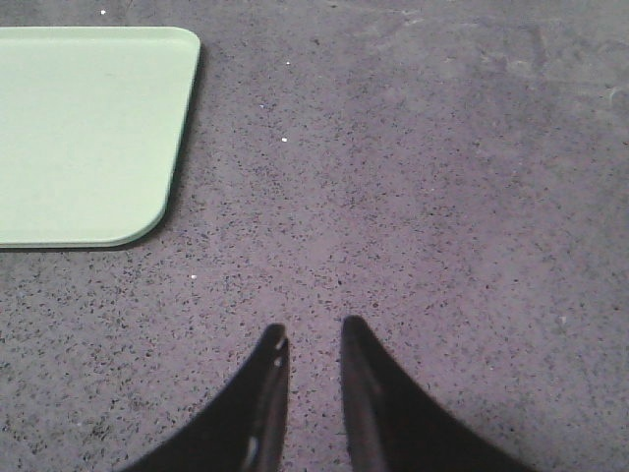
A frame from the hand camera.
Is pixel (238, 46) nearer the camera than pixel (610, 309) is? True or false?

false

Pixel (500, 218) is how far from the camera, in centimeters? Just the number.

34.6

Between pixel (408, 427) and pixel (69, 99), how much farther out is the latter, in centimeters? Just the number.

35.2

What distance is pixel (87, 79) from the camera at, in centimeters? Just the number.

44.1

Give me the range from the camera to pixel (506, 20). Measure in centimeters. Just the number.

52.1

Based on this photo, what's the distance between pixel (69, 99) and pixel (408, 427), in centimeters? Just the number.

43.8

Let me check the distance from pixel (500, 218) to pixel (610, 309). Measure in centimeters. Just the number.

8.8

